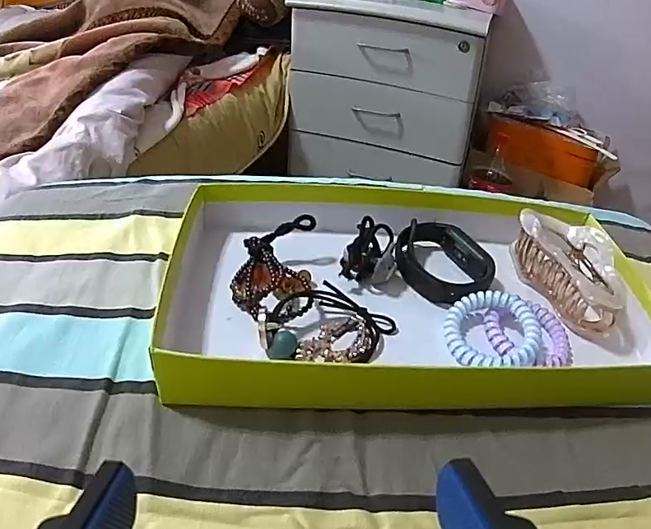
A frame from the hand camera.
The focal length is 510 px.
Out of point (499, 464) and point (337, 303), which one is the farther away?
Point (337, 303)
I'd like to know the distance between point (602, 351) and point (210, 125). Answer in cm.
78.5 centimeters
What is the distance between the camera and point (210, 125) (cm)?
88.6 centimeters
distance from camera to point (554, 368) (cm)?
20.6 centimeters
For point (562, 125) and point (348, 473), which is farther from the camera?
Point (562, 125)
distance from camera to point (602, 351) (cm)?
26.5 centimeters
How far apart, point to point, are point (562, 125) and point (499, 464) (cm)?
122.8 centimeters
